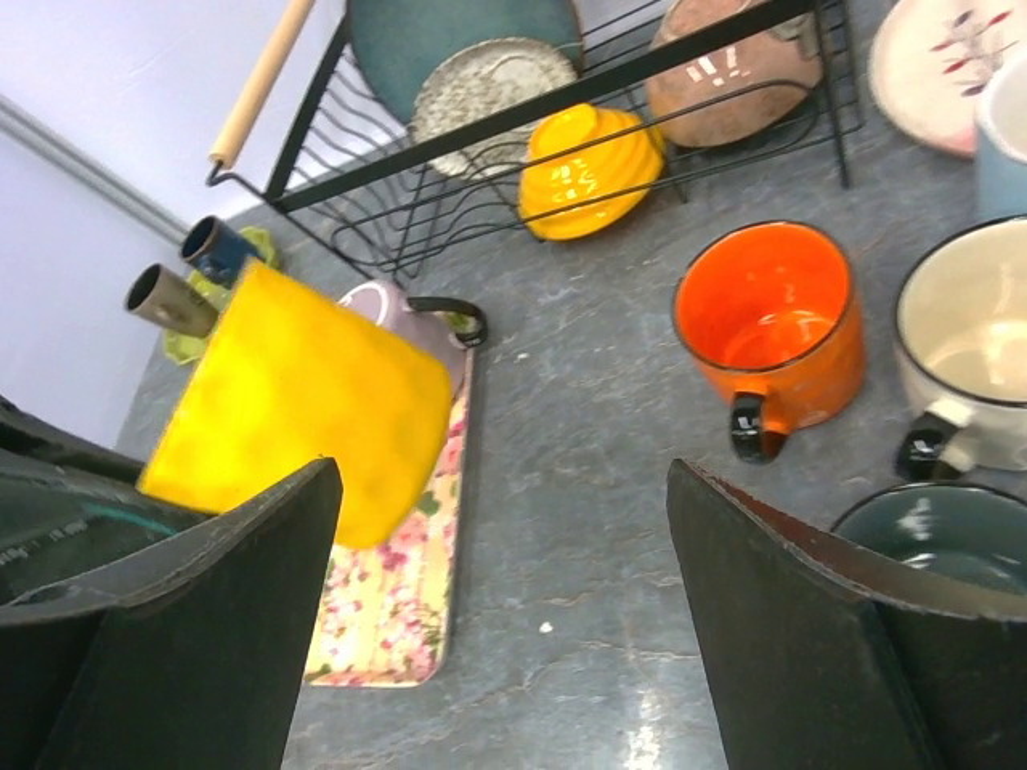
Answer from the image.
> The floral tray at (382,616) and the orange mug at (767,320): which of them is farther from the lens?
floral tray
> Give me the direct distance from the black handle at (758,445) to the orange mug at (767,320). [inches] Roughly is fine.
4
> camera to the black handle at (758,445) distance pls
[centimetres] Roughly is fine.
30
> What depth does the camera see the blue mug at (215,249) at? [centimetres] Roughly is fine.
69
